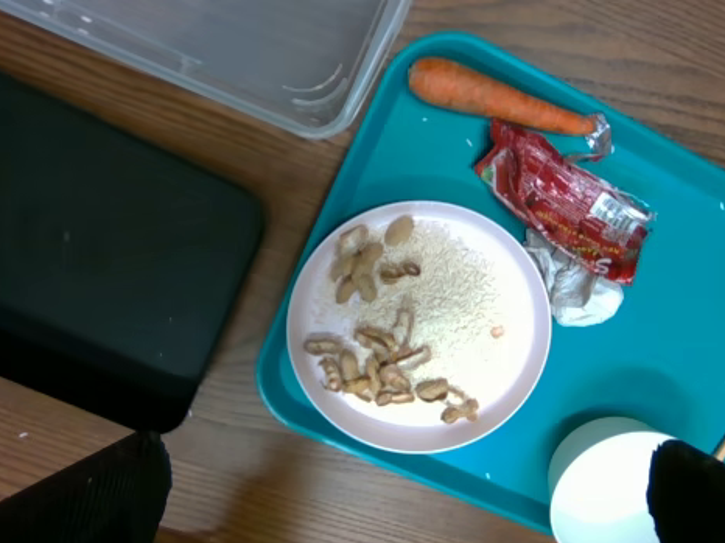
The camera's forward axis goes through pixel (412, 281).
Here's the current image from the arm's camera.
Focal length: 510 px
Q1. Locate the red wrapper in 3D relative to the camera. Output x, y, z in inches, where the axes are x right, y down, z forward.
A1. (4.2, -2.1, 13.6)

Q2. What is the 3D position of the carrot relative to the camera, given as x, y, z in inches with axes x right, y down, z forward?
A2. (0.9, -4.9, 12.5)

